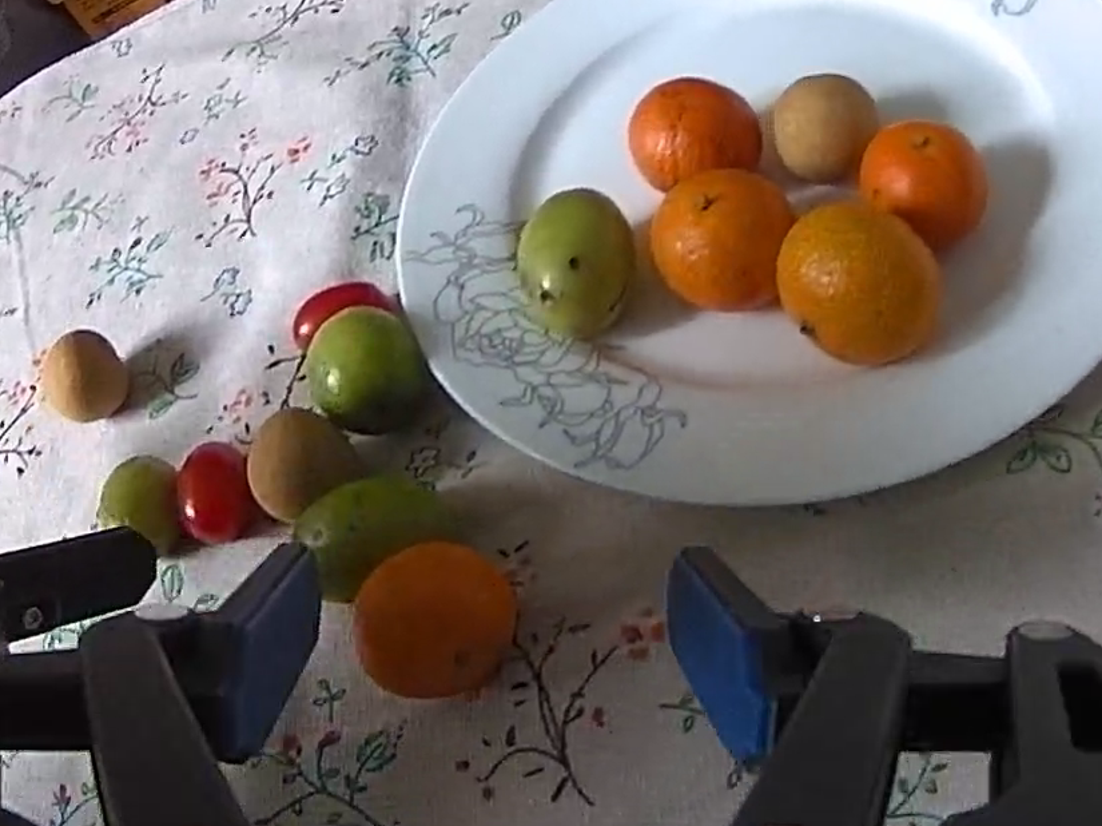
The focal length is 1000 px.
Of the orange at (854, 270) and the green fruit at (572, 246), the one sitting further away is the green fruit.
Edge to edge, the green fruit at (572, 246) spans 2.8cm.
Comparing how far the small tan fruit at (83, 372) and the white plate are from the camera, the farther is the small tan fruit.
